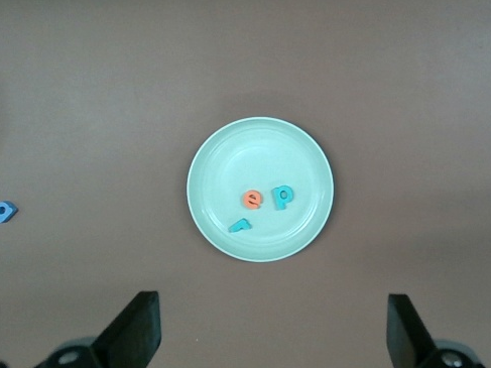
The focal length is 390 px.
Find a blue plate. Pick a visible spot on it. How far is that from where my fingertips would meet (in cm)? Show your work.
Where the fingertips would meet: pixel (277, 303), depth: about 16.4 cm
Blue plate: pixel (265, 158), depth: about 54.8 cm
Ahead = object depth - fingertip depth = 54.8 - 16.4 = 38.4 cm
Right of the fingertips: about -4.1 cm
Down from the fingertips: about -6.3 cm
Straight-line distance = sqrt(ahead^2 + right^2 + down^2) = sqrt(38.4^2 + (-4.1)^2 + (-6.3)^2) = 39.1 cm
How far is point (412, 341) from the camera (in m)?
0.115
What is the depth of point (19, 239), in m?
0.553
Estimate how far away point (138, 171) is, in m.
0.550
